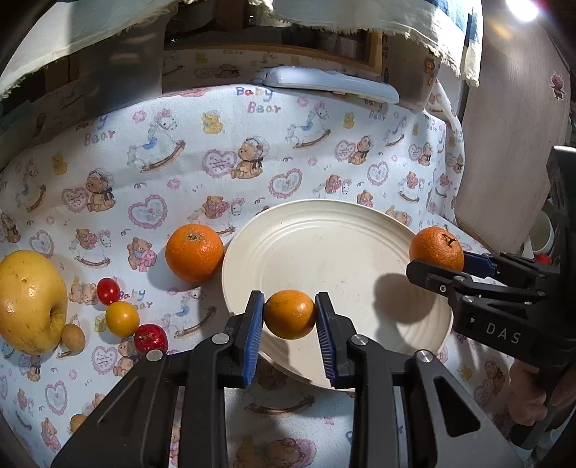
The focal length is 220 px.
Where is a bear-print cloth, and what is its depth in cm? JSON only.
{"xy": [144, 171], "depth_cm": 13.9}
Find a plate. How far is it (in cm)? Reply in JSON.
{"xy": [345, 249], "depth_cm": 21.1}
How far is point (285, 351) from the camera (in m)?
0.128
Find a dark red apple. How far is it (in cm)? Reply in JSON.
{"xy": [148, 337], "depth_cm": 11.6}
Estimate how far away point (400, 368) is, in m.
0.061
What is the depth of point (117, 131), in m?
0.109
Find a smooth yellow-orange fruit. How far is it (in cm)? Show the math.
Pixel: (288, 311)
Opposite edges: (289, 289), (289, 339)
Apparent span = 339 - 289 = 50 px
Real span ≈ 2.6 cm
Distance = focal length * real span / apparent span = 220 * 2.6 / 50 = 11.4 cm
